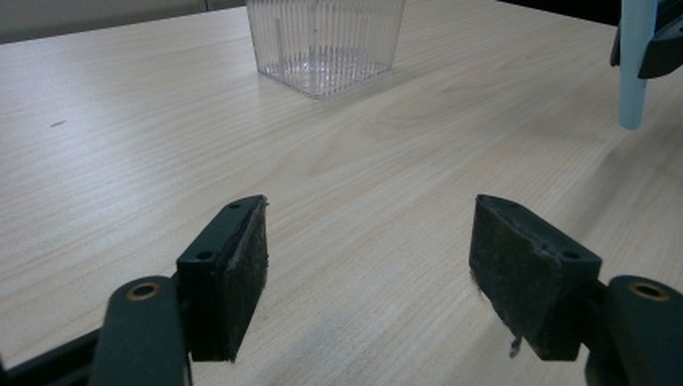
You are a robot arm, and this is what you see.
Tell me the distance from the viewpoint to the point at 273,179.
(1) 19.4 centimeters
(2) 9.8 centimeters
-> (1) 19.4 centimeters
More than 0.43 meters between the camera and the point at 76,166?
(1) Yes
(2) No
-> (2) No
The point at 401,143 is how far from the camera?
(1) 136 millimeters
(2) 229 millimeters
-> (2) 229 millimeters
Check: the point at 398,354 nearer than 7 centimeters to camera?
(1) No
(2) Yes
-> (1) No
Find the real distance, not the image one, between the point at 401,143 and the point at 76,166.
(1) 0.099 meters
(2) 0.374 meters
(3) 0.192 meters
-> (3) 0.192 meters
